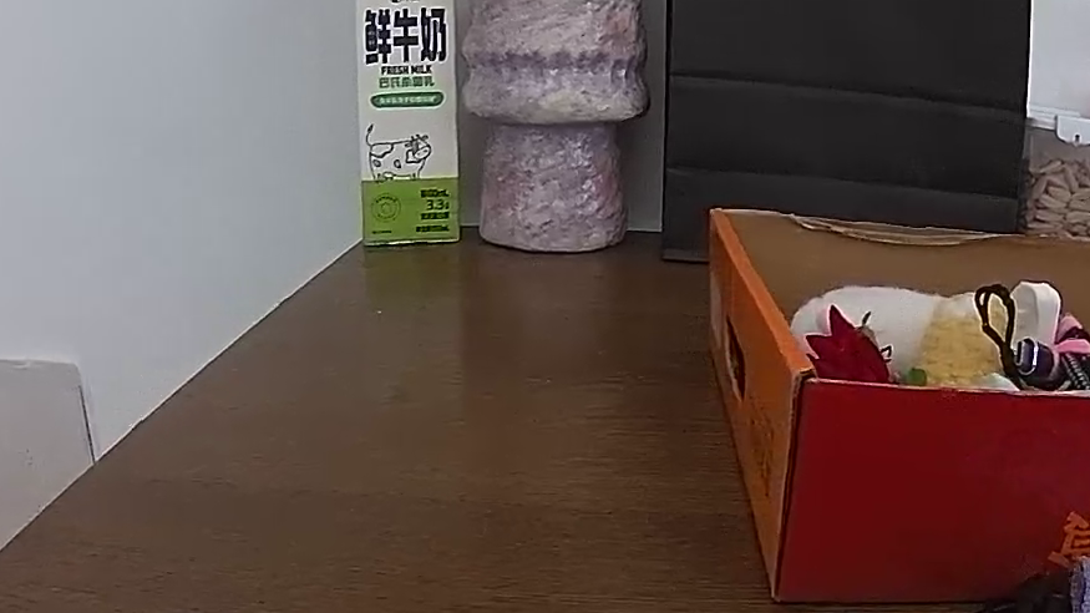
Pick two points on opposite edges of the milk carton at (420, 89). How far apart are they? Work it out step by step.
True span ≈ 7.1 cm
Endpoints: (359, 91), (457, 89)
Apparent span = √((457 - 359)² + (91 - 89)²) = 98 px
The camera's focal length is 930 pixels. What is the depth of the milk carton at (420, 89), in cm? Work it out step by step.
Distance from the camera = focal length · true span / apparent span = 930 · 7.1 / 98 = 67.4 cm
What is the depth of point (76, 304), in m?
0.868
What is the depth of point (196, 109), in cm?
77.7
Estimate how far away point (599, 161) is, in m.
0.649
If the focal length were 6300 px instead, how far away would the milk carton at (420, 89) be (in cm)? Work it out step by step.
Distance from the camera = focal length · true span / apparent span = 6300 · 7.1 / 98 = 456.4 cm
